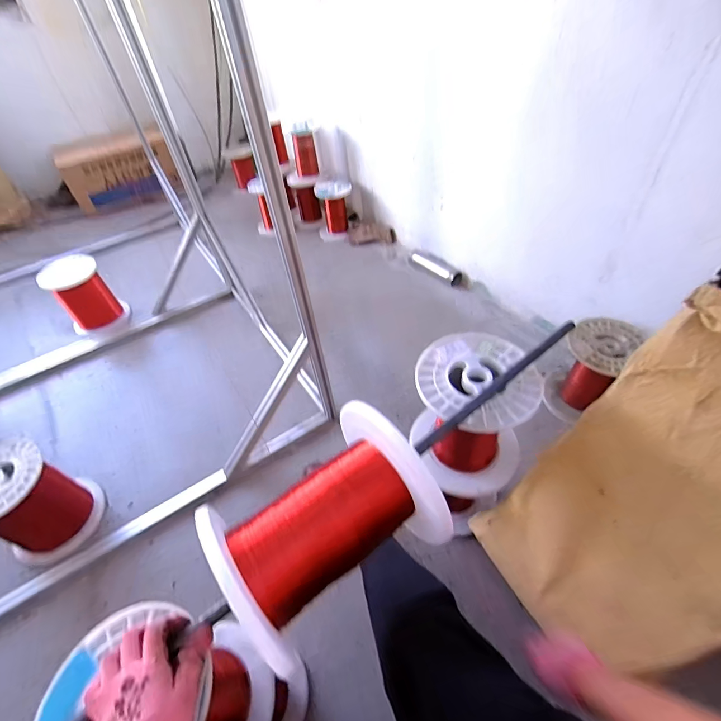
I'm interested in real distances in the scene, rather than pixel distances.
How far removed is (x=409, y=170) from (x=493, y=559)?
131.2 centimetres

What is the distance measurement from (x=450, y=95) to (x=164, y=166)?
1.373 meters

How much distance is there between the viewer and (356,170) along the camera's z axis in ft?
5.587

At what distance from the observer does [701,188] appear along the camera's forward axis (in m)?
0.762

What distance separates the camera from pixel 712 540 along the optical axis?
19.56 inches

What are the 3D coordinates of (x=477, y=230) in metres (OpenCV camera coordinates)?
(0.406, -0.453, 1.309)

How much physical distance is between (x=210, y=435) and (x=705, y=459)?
1118mm

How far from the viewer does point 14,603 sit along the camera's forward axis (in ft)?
2.692

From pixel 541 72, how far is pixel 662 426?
0.906m

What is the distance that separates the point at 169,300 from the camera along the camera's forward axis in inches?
59.25

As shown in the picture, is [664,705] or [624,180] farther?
[624,180]

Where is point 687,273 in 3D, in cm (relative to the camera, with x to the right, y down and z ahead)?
(72.1, -19.3, 82.8)

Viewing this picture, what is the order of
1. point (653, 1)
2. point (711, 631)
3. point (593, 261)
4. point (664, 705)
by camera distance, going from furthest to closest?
point (593, 261), point (653, 1), point (711, 631), point (664, 705)

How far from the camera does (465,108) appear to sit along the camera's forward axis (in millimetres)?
1147

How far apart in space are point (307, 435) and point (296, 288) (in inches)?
17.93

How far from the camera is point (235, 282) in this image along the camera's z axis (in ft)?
4.588

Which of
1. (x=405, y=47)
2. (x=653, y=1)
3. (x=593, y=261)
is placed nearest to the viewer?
(x=653, y=1)

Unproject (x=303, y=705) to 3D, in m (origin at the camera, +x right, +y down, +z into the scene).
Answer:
(-0.103, 0.630, 0.685)

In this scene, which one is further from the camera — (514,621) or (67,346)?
(67,346)

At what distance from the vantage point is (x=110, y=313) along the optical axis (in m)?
1.474

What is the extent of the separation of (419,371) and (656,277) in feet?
2.231

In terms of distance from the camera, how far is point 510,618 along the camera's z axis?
731mm
